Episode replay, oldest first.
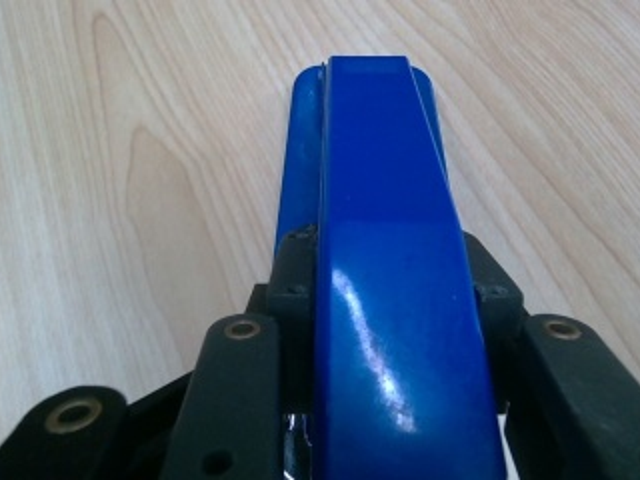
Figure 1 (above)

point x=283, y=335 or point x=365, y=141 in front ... Point x=283, y=335.
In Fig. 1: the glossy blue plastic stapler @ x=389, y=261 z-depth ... 8 centimeters.
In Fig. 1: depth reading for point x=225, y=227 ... 14 centimeters.
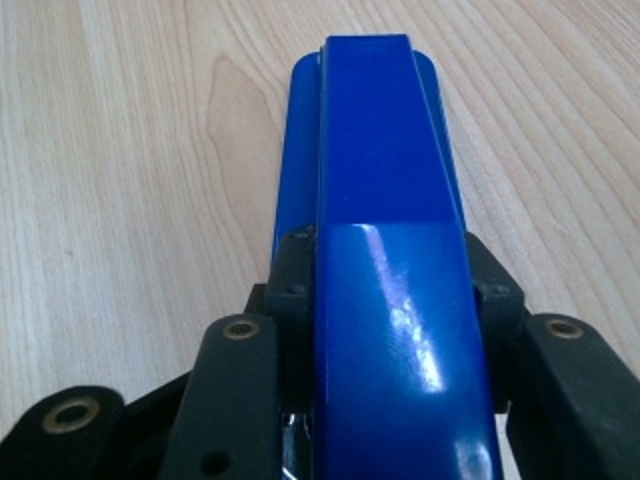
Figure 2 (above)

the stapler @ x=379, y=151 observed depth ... 9 centimeters.
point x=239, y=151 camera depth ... 15 centimeters.
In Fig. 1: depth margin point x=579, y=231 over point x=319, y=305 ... 6 centimeters.
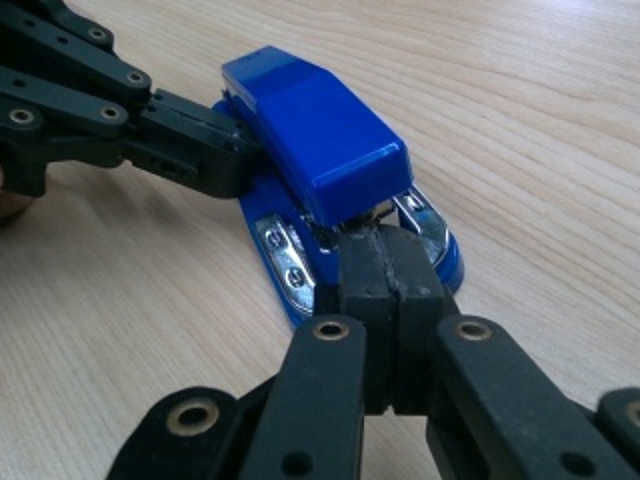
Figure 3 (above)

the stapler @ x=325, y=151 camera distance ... 9 centimeters.
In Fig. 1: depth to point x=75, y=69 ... 17 centimeters.
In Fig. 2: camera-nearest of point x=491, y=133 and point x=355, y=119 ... Point x=355, y=119.
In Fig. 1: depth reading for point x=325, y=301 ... 7 centimeters.
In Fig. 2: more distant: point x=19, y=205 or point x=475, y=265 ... Point x=19, y=205.
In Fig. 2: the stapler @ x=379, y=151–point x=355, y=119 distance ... 1 centimeter.
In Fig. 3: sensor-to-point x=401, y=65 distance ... 21 centimeters.
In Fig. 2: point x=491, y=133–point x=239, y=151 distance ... 9 centimeters.
